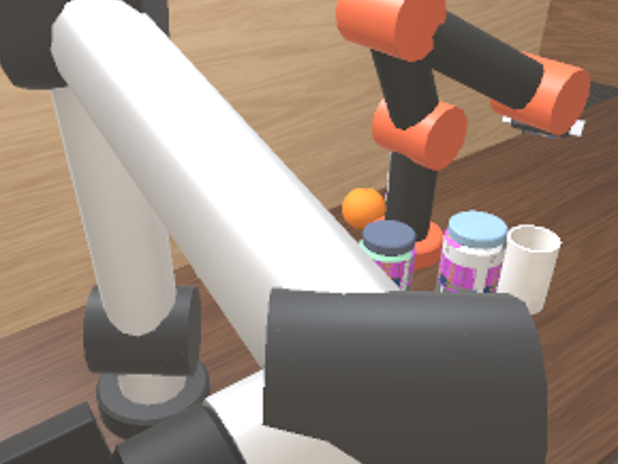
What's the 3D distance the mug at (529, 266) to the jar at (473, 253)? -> roughly 11.3 cm
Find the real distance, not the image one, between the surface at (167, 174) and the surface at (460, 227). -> roughly 54.3 cm
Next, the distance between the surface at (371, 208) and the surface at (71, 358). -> roughly 49.3 cm
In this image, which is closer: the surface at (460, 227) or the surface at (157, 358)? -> the surface at (157, 358)
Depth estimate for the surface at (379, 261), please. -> roughly 81.9 cm
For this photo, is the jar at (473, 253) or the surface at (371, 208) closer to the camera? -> the jar at (473, 253)
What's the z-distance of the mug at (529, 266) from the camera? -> roughly 89.8 cm
